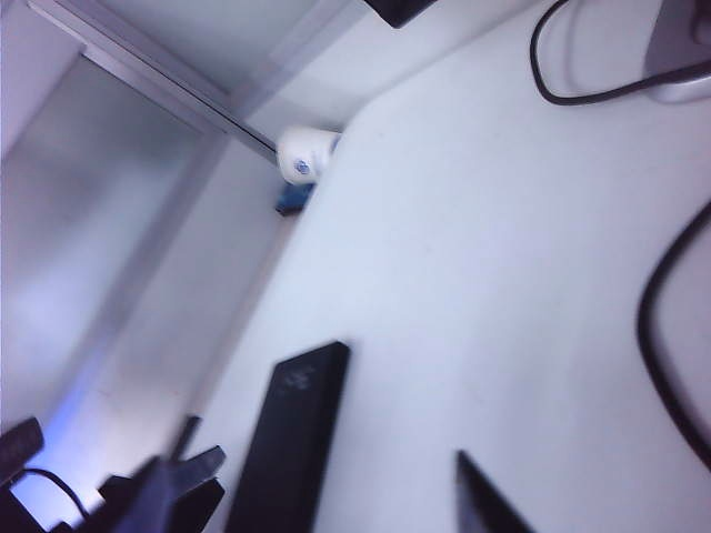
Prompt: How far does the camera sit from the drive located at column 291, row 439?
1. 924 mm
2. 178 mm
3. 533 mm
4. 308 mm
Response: 4

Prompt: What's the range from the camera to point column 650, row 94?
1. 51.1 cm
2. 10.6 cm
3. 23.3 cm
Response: 3

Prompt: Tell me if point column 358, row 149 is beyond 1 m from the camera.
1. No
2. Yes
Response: 1

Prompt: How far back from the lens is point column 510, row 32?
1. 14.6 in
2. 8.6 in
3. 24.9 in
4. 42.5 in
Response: 1

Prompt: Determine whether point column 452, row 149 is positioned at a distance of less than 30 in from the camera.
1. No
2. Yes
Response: 2

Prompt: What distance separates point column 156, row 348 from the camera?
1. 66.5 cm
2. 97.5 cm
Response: 1

